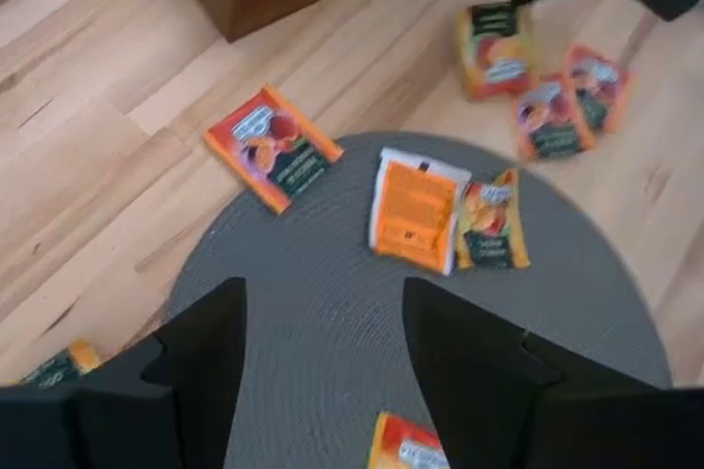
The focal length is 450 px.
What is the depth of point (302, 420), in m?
0.271
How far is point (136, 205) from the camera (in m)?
0.289
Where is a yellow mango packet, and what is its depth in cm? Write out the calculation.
Pixel: (492, 247)
Edge pixels: (483, 183), (494, 267)
Size in the image = sqrt((494 - 483)^2 + (267 - 183)^2) = 85 px
Actual size: about 6.1 cm
Distance from the camera = focal length * actual size / size in the image = 450 * 6.1 / 85 = 32.3 cm
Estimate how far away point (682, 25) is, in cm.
44.9
